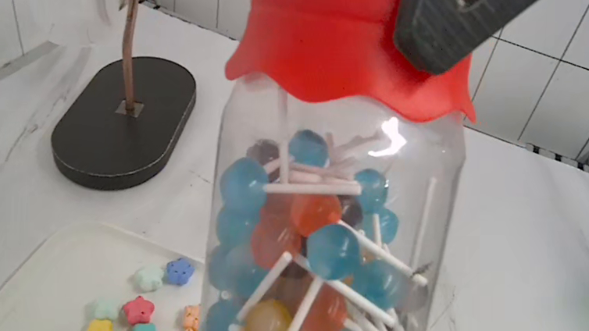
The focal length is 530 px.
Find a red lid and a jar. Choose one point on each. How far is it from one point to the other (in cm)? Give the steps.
Red lid: pixel (319, 29), depth ≈ 12.6 cm
Jar: pixel (340, 137), depth ≈ 13.0 cm
Difference across the image ≈ 2.4 cm
Depth difference = 13.0 - 12.6 = 0.4 cm
Total distance = √(difference across the image² + depth difference²) = √(2.4² + 0.4²) = 2.4 cm
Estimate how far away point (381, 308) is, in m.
0.14
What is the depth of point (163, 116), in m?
0.58
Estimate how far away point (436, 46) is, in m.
0.12
